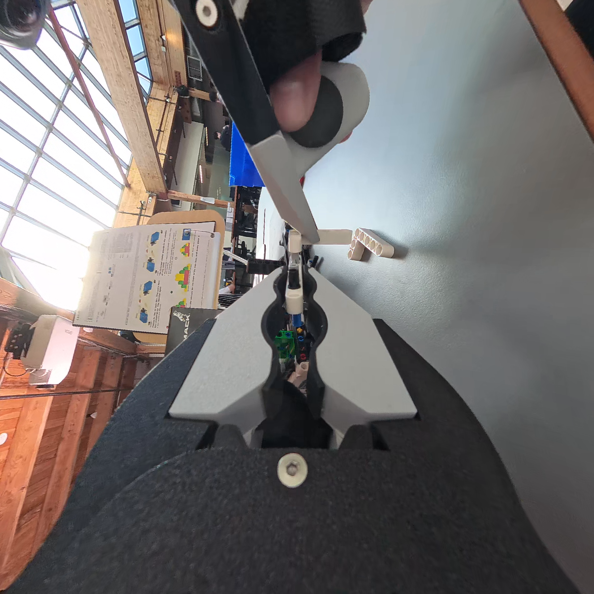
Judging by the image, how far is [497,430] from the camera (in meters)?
0.084

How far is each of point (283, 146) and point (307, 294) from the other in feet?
0.215

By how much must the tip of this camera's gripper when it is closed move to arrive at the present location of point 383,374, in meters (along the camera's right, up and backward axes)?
(0.026, -0.038, 0.078)

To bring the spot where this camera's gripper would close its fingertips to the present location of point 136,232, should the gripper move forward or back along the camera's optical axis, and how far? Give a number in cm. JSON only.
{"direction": "forward", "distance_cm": 52.8}

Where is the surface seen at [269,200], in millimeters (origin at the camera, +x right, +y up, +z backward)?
(-75, 263, -675)

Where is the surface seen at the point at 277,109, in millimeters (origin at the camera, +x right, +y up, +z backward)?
(-8, 74, -98)

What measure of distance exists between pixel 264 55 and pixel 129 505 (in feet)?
0.430

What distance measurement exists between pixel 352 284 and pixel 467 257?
92 millimetres

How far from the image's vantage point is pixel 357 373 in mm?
75

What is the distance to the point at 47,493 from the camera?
4.139 metres

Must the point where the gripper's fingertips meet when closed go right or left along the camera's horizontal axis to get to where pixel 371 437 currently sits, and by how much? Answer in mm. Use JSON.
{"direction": "right", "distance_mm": 17}

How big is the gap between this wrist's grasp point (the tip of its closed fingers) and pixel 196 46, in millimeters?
103

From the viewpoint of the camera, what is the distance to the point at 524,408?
7.7cm

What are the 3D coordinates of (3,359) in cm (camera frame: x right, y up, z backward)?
(-339.9, -72.3, -289.0)

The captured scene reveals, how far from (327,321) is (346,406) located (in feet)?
0.112

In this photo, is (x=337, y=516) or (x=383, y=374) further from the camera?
(x=383, y=374)

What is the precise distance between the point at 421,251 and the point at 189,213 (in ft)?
2.124

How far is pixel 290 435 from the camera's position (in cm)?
12.9

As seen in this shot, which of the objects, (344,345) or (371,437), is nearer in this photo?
(371,437)

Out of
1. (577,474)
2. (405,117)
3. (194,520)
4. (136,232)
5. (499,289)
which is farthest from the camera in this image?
(136,232)

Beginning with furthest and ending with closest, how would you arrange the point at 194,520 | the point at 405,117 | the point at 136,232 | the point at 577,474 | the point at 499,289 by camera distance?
the point at 136,232, the point at 405,117, the point at 499,289, the point at 577,474, the point at 194,520

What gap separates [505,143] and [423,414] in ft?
0.323

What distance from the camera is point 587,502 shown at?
0.062 meters

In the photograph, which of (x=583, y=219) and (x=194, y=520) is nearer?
(x=194, y=520)

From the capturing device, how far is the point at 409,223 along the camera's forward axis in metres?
0.133

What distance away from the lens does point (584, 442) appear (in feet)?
0.209

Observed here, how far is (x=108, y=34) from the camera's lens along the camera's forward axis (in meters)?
4.002
